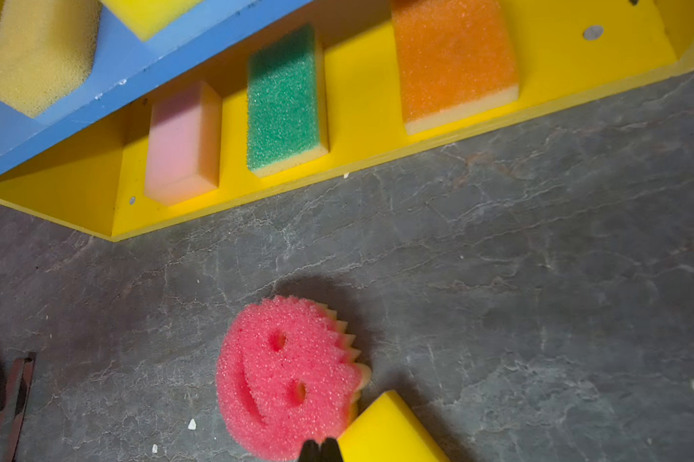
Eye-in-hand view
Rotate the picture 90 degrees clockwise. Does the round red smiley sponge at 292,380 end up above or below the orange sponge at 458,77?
Above.

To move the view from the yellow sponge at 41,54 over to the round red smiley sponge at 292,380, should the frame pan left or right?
Right.

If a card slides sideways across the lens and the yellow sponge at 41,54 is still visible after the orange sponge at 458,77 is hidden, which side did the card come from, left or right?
Right.

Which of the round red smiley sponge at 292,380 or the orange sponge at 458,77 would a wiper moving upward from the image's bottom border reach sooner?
The round red smiley sponge.

